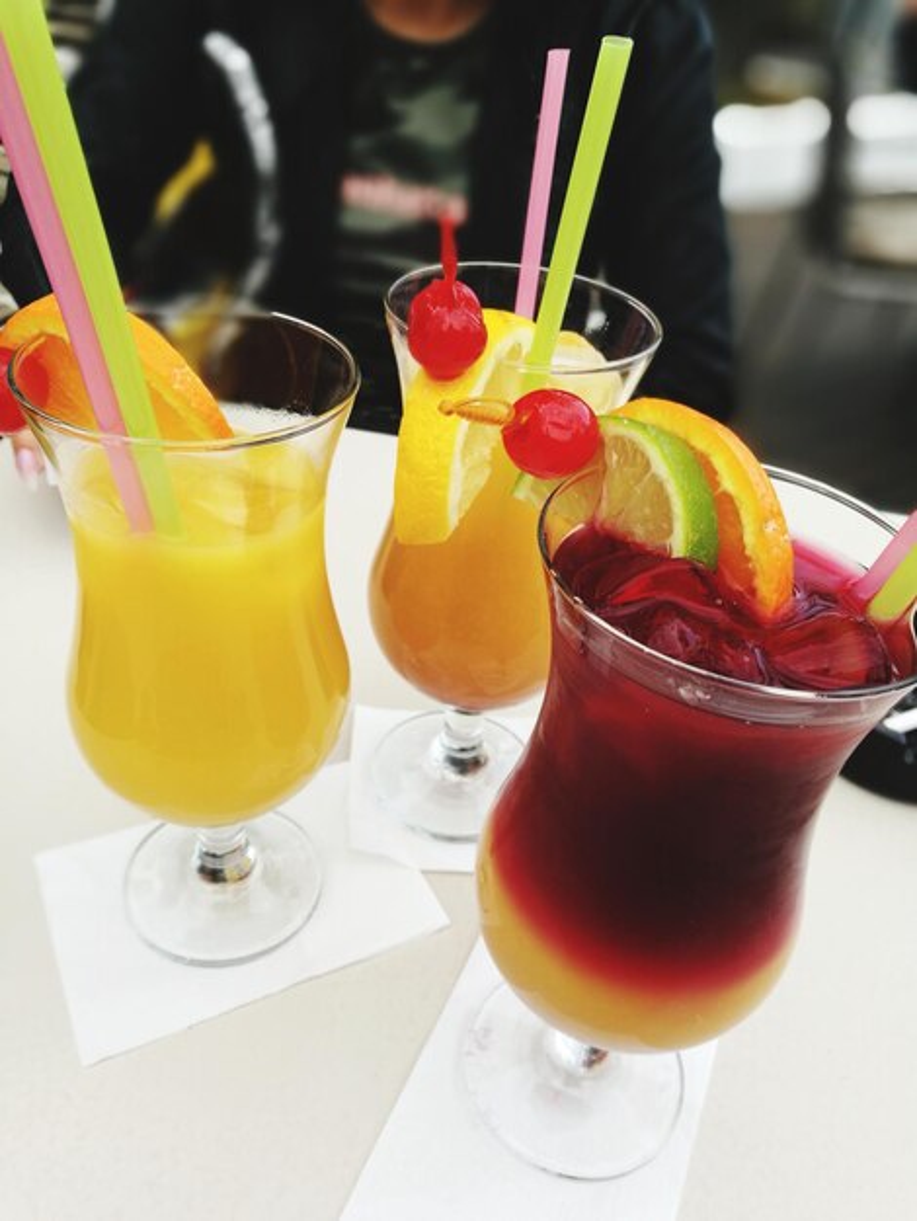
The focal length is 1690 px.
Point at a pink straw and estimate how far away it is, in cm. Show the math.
Pixel: (541, 180)
Edge pixels: (523, 316), (558, 49)
Size in pixels = √((558 − 523)² + (316 − 49)²) = 269 px
Actual size ≈ 7.6 cm
Depth = focal length × actual size ÷ size in pixels = 1690 × 7.6 ÷ 269 = 47.7 cm
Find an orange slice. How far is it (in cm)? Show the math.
Pixel: (732, 504)
Edge pixels: (664, 398), (787, 601)
Size in pixels = √((787 − 664)² + (601 − 398)²) = 237 px
Actual size ≈ 5.7 cm
Depth = focal length × actual size ÷ size in pixels = 1690 × 5.7 ÷ 237 = 40.6 cm
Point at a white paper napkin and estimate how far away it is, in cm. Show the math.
Pixel: (192, 995)
Edge pixels: (63, 968), (422, 882)
Size in pixels = √((422 − 63)² + (968 − 882)²) = 369 px
Actual size ≈ 10.9 cm
Depth = focal length × actual size ÷ size in pixels = 1690 × 10.9 ÷ 369 = 49.9 cm
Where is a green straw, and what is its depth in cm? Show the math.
Pixel: (578, 196)
Edge pixels: (535, 375), (617, 39)
Size in pixels = √((617 − 535)² + (375 − 39)²) = 346 px
Actual size ≈ 9.2 cm
Depth = focal length × actual size ÷ size in pixels = 1690 × 9.2 ÷ 346 = 44.9 cm
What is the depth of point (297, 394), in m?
0.49
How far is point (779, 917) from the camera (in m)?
0.44
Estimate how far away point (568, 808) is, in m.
0.43
